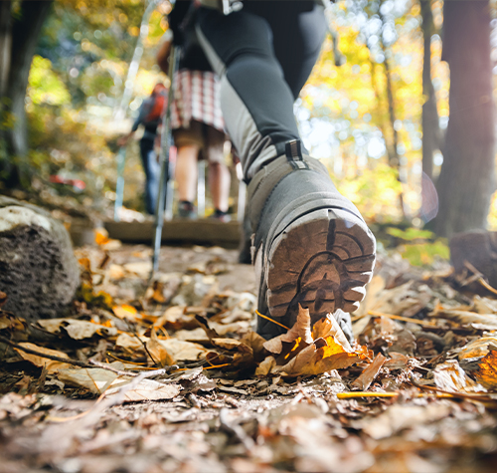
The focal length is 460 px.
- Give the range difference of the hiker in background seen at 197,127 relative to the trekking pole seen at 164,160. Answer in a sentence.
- The depth of the hiker in background seen at 197,127 minus the depth of the trekking pole seen at 164,160 comes out to 0.52m.
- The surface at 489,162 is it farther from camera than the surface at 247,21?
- yep
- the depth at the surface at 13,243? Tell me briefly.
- The depth of the surface at 13,243 is 1.41m.
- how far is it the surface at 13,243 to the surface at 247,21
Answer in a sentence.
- The surface at 247,21 lies at a distance from the surface at 13,243 of about 1.04m.
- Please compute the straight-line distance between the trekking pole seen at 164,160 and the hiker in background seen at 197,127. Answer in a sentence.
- Measured point to point, the trekking pole seen at 164,160 and the hiker in background seen at 197,127 are 0.60m apart.
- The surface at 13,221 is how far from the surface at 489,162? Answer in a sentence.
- From the surface at 489,162 to the surface at 13,221 it is 3.89m.
